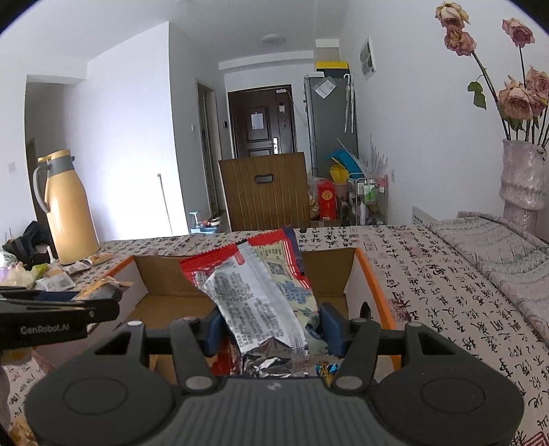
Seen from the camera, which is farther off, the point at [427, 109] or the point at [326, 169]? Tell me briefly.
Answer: The point at [326, 169], I'd say.
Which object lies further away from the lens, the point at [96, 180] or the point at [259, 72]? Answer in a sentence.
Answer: I think the point at [259, 72].
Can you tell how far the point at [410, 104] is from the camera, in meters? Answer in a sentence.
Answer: Its depth is about 1.15 m.
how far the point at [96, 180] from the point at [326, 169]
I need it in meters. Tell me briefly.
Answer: roughly 2.89 m
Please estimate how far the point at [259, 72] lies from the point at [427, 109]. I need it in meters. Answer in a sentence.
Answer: I'd say 3.87 m.
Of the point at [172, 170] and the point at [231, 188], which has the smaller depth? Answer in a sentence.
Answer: That would be the point at [231, 188].
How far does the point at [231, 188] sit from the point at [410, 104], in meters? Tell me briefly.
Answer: About 1.12 m.
